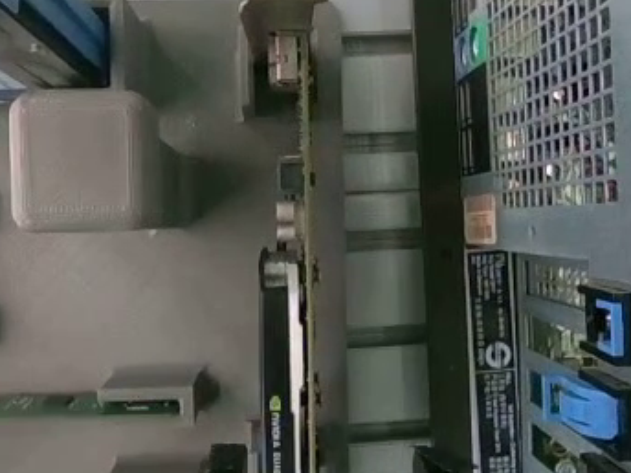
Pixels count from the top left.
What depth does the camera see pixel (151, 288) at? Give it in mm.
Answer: About 287 mm
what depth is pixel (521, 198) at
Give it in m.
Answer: About 0.218 m
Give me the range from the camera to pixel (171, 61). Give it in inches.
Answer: About 11.3 in
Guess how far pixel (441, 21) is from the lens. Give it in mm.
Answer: About 280 mm
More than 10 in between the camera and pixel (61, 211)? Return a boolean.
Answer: False
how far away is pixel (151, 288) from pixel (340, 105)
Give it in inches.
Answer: About 4.2 in
